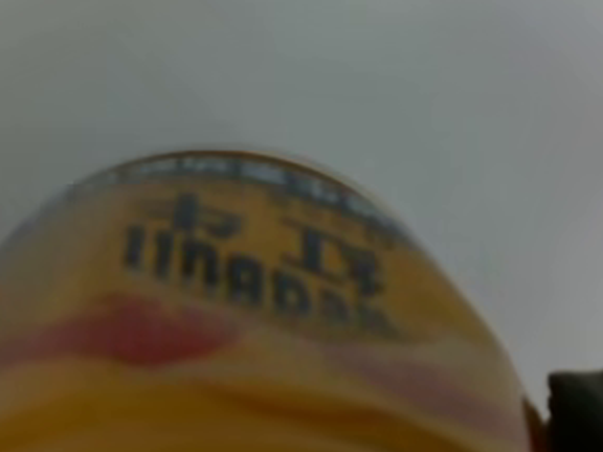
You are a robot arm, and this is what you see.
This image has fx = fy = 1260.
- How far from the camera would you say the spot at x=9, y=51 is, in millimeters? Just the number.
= 174
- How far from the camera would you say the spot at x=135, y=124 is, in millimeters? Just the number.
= 175
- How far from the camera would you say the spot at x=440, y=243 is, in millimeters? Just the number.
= 178
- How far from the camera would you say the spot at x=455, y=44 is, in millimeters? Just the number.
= 185
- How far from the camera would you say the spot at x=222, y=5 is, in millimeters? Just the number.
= 181
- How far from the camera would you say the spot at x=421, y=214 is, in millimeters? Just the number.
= 179
